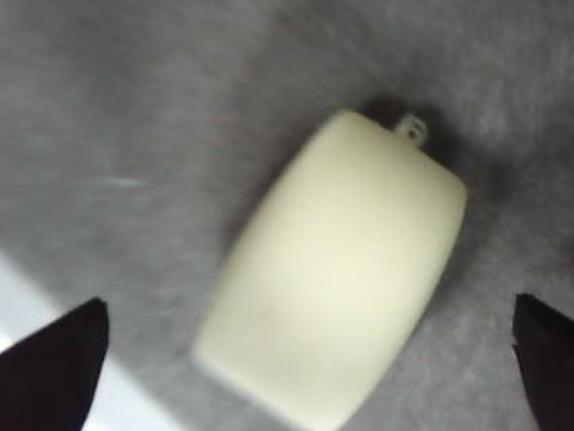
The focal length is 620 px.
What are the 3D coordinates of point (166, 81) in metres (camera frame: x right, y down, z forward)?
(-0.030, -0.033, 0.153)

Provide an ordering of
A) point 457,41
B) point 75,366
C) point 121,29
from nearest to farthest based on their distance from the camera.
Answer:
point 75,366 < point 457,41 < point 121,29

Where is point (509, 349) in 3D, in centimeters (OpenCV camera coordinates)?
(5.2, 3.1, 14.7)

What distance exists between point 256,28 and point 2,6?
0.068m

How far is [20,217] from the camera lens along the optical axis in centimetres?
17.5

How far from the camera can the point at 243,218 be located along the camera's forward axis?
0.157m

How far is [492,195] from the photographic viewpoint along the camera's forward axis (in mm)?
139

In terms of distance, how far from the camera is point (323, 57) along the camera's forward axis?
14.1 centimetres

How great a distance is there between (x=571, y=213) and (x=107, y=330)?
0.330 ft

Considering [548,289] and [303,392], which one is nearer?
[303,392]

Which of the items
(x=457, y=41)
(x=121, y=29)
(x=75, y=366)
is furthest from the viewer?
(x=121, y=29)

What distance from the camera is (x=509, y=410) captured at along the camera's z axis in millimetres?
151

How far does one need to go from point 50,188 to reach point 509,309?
4.73 inches

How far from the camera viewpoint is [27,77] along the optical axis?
16.3cm

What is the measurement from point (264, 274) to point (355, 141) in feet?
0.106

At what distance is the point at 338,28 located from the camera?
13.8 centimetres

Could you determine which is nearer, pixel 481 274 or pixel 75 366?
pixel 75 366

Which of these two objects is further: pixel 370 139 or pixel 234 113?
pixel 234 113

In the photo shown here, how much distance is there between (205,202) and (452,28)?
7.3cm

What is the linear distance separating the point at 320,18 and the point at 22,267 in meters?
0.108

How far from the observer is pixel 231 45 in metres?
0.146

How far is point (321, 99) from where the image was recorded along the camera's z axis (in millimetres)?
144

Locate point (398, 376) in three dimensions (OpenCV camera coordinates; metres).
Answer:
(0.027, 0.039, 0.157)
